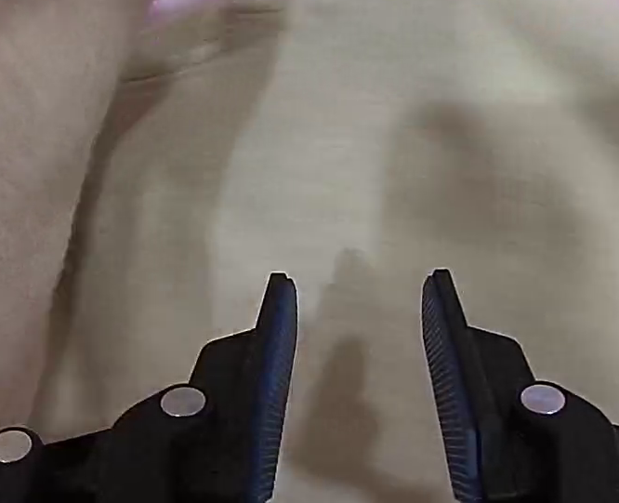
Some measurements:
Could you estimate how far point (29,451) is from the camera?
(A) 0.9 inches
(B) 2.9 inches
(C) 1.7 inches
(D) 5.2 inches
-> (B)
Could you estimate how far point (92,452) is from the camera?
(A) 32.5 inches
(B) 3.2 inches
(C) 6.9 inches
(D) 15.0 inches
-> (B)
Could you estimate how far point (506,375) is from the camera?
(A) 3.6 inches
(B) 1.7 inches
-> (A)
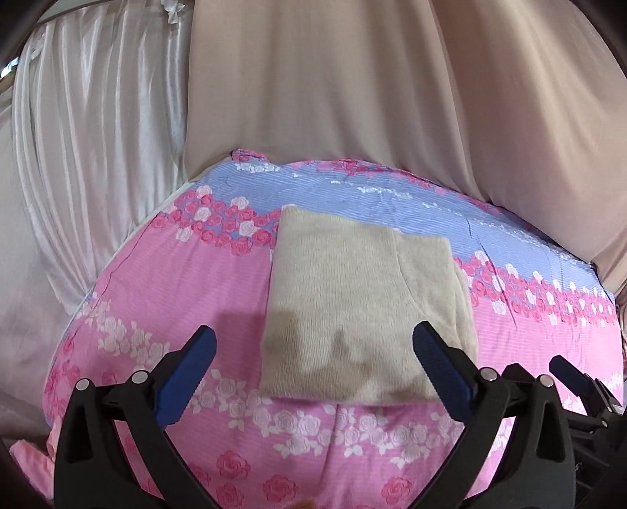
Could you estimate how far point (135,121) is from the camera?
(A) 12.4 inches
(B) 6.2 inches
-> (A)
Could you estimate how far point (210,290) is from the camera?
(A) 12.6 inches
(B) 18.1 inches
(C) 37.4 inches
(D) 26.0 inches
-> (A)
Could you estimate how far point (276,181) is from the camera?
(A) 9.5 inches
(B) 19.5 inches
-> (B)
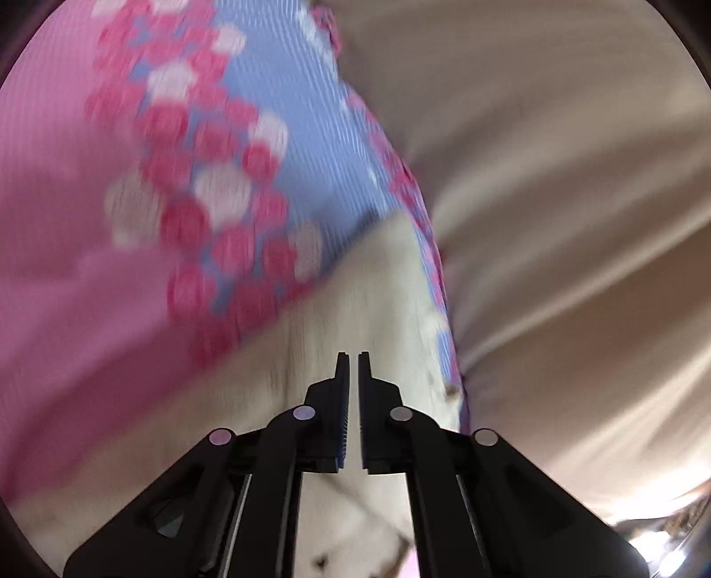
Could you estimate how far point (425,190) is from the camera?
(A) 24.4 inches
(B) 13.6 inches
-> (B)
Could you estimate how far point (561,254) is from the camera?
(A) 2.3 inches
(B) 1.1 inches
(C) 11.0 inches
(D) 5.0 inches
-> (C)
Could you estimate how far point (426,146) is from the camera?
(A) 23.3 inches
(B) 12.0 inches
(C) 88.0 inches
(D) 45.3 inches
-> (B)
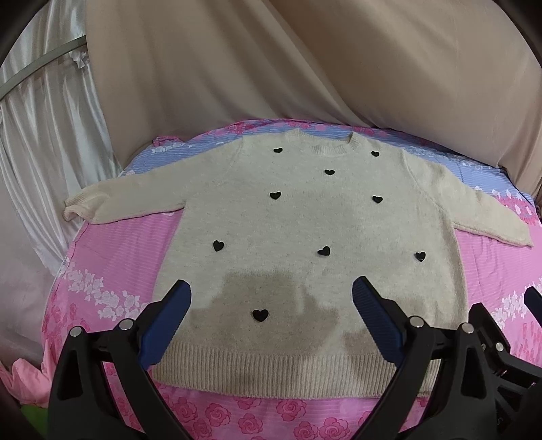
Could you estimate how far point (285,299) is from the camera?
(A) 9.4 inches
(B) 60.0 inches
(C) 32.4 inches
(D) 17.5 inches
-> (A)
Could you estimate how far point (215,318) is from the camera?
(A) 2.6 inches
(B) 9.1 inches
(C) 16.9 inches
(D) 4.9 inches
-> (B)
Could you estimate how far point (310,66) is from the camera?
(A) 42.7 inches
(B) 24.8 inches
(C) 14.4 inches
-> (C)
